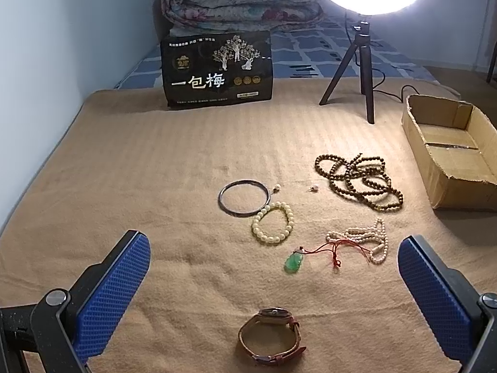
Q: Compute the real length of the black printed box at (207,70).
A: 23.2cm
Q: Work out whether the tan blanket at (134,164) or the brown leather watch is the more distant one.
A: The tan blanket
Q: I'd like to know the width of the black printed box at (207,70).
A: 14.8cm
